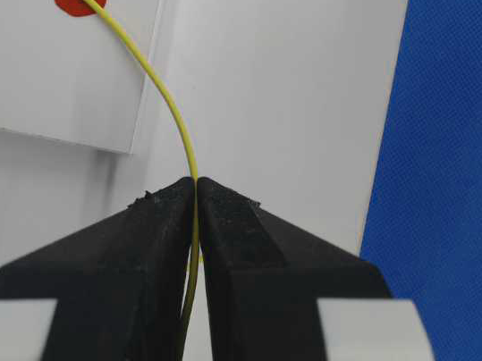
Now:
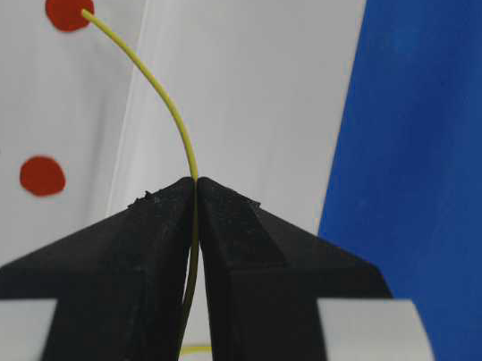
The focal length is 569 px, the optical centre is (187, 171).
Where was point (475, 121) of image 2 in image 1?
out of view
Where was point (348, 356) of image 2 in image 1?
on the gripper
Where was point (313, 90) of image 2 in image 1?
out of view
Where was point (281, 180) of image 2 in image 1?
[345, 24]
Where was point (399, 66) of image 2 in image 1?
out of view
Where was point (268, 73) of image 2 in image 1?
out of view
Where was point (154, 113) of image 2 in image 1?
out of view
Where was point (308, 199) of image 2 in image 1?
[376, 46]
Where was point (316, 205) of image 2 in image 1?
[385, 54]
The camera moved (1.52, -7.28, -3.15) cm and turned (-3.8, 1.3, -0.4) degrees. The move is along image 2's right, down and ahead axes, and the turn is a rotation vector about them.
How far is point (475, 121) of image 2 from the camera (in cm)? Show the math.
In image 1: out of view, so can't triangulate
Estimated depth: about 24.5 cm
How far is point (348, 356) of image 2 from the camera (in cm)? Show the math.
In image 1: it moves with the camera, so can't triangulate
Estimated depth: about 6.3 cm
